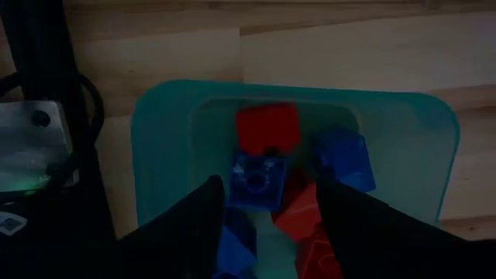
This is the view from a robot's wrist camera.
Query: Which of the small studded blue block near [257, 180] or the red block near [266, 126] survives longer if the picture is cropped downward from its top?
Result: The small studded blue block.
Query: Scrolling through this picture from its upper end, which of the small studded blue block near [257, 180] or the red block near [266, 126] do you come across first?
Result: The red block.
